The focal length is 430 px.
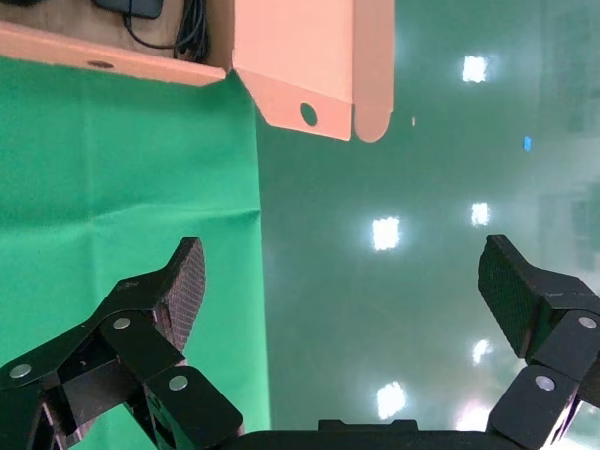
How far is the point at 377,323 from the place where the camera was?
541 mm

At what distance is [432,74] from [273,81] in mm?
290

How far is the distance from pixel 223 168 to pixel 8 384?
334mm

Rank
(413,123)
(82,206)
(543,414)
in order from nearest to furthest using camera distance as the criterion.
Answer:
(543,414) → (82,206) → (413,123)

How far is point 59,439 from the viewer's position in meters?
0.087

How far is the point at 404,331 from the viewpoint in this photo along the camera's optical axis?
57.3 cm

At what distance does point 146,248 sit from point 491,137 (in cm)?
57.2

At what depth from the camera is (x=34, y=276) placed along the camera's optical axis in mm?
321

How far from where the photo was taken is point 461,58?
0.640 m

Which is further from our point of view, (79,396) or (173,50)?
(173,50)

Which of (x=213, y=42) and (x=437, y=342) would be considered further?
(x=437, y=342)

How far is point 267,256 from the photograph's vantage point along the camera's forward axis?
1.443 ft

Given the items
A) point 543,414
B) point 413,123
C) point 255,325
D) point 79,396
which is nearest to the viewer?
point 543,414

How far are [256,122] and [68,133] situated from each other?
0.166 metres

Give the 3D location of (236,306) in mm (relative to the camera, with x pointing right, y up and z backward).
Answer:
(-61, -79, -420)

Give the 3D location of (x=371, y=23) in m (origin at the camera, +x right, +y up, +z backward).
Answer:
(0.084, 0.237, -0.505)

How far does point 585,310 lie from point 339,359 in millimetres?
426

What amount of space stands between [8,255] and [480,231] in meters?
0.618

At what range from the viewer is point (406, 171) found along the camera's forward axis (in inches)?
22.37

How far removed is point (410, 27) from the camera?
0.567 meters

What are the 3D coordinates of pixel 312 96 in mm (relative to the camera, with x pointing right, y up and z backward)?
(14, 135, -455)

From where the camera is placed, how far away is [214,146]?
1.320ft

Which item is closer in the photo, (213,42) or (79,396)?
(79,396)
